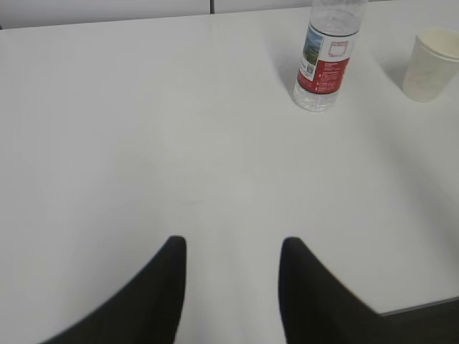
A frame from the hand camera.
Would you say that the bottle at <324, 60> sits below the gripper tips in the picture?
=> No.
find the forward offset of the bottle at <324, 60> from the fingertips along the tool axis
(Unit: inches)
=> Something like 13.5 in.
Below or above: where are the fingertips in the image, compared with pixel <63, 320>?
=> In the image, the fingertips are above pixel <63, 320>.
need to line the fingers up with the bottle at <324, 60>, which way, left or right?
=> Going by the photo, right.
